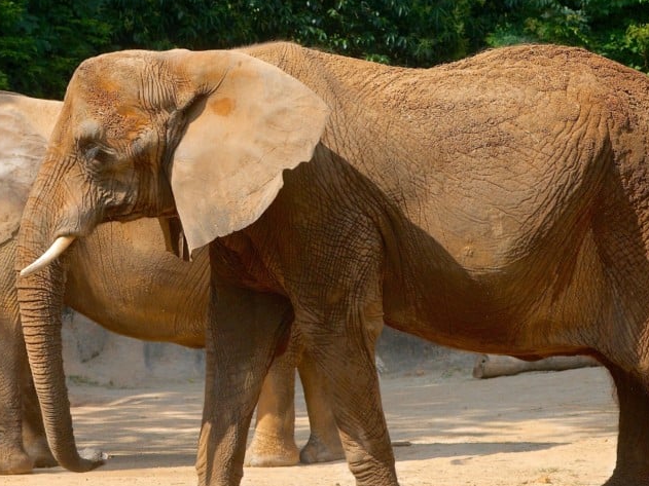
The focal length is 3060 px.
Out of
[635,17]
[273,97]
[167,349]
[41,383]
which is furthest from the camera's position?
[635,17]

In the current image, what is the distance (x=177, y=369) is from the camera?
32.2 meters

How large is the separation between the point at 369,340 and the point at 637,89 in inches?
64.6

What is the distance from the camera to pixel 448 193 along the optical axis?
44.0 ft

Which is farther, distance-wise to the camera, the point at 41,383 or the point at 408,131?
the point at 41,383

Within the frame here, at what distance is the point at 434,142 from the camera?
1350cm

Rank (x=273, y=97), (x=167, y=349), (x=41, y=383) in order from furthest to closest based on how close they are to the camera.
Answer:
(x=167, y=349) → (x=41, y=383) → (x=273, y=97)

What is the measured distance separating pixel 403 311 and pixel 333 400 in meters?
0.55

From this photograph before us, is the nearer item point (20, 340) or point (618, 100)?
point (618, 100)

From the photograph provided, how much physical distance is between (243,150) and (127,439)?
32.8ft

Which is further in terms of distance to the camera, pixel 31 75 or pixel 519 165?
pixel 31 75

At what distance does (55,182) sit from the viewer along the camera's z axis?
532 inches

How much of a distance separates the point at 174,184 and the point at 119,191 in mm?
351

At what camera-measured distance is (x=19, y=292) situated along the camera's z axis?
1703 cm

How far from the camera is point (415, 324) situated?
13.9m

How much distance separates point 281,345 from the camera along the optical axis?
47.2ft

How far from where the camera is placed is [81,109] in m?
13.4

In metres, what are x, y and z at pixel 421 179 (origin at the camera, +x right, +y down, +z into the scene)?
(0.42, -0.28, 13.45)

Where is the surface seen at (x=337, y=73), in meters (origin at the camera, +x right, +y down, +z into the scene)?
(0.06, -0.78, 14.05)

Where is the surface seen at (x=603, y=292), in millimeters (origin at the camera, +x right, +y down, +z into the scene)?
(1227, 217, 13534)

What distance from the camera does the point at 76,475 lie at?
1824 centimetres

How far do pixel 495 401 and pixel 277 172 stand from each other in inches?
534

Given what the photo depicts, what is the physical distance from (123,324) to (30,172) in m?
1.12
